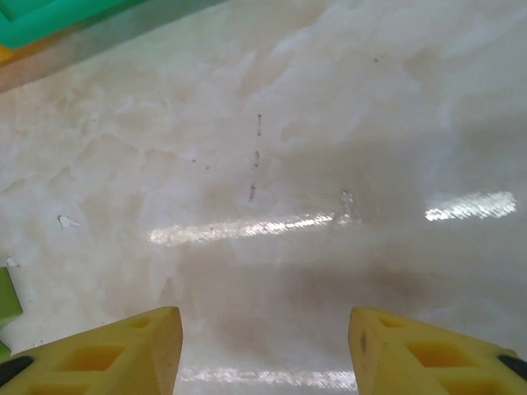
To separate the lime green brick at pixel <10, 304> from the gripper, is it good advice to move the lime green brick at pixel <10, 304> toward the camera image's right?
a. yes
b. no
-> b
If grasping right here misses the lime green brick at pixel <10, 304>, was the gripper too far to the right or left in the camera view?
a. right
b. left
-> a
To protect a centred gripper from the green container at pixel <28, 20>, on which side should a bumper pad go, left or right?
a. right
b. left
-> b
